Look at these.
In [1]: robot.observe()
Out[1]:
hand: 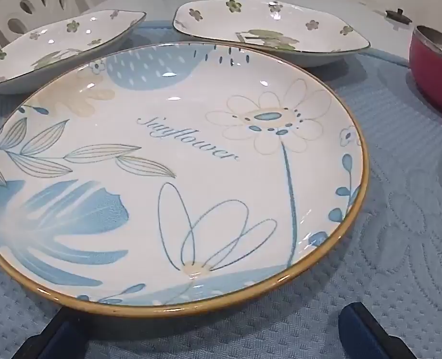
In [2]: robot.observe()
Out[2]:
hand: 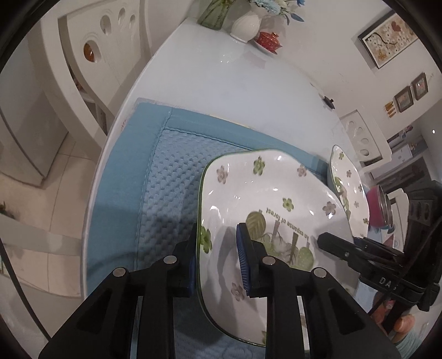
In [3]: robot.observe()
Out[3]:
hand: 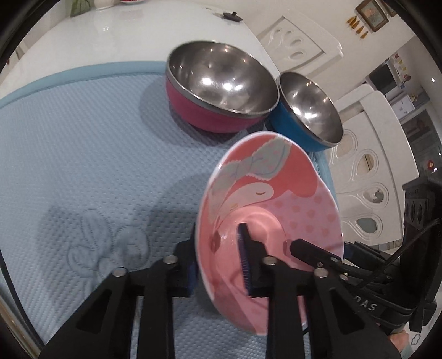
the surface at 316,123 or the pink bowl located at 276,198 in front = The pink bowl located at 276,198
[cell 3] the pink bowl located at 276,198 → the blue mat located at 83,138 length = 20.9 centimeters
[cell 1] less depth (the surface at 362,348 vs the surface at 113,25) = The surface at 362,348
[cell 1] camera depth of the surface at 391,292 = 9.6 centimeters
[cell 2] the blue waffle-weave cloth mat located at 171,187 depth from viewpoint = 12.8 centimeters
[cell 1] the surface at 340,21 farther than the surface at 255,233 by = 15.1 centimeters
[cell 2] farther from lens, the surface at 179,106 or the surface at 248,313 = The surface at 179,106
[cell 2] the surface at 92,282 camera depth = 7.4 centimeters
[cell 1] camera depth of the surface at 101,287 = 9.0 centimeters
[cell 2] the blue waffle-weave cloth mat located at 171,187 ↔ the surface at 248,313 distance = 10.9 centimeters
